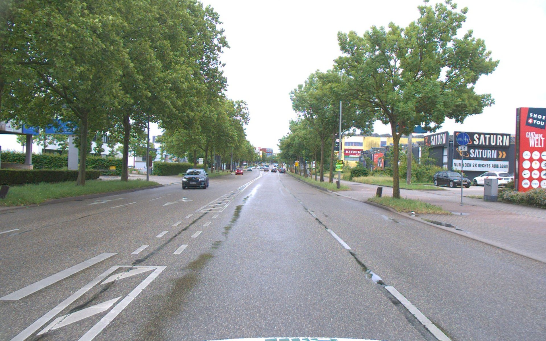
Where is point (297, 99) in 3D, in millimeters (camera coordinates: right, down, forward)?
(1847, -5891, 41816)

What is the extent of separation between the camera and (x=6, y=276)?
6395mm

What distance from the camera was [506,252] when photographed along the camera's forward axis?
29.4ft

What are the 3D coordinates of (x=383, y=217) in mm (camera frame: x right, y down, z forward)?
(3571, 1596, 15498)

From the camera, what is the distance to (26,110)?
1178 inches

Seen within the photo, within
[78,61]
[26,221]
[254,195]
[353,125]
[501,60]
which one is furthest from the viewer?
[353,125]

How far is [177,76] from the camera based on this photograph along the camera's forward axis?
25.2 metres

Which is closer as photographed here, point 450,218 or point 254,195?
point 450,218

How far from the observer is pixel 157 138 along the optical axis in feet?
245

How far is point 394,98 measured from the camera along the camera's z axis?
18889 millimetres

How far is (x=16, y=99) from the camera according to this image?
2610 cm

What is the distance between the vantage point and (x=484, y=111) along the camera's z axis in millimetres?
18717

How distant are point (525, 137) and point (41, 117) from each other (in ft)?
100

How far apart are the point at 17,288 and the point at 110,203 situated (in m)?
14.5

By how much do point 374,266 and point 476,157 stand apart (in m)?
55.2

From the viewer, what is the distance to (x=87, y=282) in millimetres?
6138

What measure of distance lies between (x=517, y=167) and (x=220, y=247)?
61.1ft

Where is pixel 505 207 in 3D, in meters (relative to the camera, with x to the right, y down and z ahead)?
(9.30, 1.56, 18.75)

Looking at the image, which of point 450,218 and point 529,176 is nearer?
point 450,218

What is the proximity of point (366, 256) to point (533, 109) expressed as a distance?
1795cm

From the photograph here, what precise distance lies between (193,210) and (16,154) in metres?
42.6

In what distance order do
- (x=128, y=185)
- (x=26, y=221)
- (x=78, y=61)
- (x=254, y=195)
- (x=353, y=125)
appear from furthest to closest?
(x=353, y=125) → (x=128, y=185) → (x=254, y=195) → (x=78, y=61) → (x=26, y=221)

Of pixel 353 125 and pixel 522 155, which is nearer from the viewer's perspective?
pixel 522 155
